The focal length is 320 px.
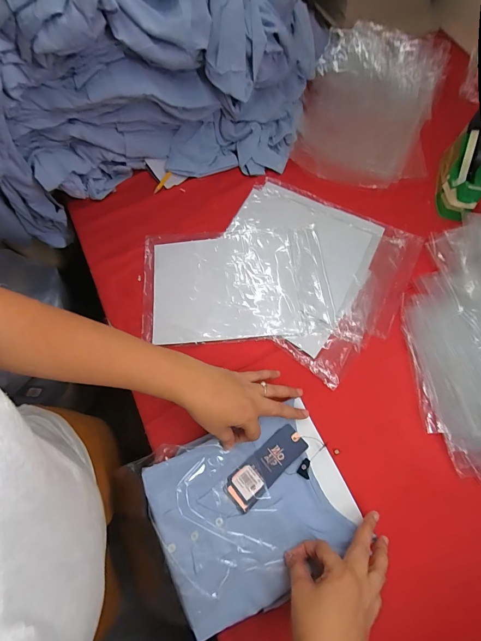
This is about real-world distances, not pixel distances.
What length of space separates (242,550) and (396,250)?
0.552m

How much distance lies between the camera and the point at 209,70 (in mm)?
559

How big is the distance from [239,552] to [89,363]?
310 mm

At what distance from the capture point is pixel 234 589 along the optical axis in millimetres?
401

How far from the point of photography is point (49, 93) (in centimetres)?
50.9

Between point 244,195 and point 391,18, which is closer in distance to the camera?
point 244,195

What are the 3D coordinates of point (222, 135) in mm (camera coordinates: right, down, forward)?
(-39, -392, 678)

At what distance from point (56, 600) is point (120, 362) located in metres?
0.200

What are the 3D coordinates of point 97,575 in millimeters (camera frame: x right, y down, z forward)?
(-153, 273, 343)

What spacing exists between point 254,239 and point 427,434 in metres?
0.438

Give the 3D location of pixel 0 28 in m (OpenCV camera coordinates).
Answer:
(-0.330, -0.401, 0.440)

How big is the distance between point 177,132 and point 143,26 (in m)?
0.183

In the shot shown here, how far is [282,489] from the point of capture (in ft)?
1.466

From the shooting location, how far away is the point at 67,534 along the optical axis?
28.6 centimetres

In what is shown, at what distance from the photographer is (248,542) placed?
41.9cm

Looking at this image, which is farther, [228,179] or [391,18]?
[391,18]

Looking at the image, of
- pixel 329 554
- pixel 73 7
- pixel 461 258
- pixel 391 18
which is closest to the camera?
pixel 329 554

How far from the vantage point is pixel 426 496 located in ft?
1.638

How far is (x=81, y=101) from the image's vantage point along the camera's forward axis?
1.704 ft

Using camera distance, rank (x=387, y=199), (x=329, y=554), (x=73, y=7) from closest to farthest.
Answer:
(x=329, y=554) → (x=73, y=7) → (x=387, y=199)

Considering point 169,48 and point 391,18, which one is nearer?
point 169,48

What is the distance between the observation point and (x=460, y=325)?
0.516m

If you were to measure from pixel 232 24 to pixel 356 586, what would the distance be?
80.0cm
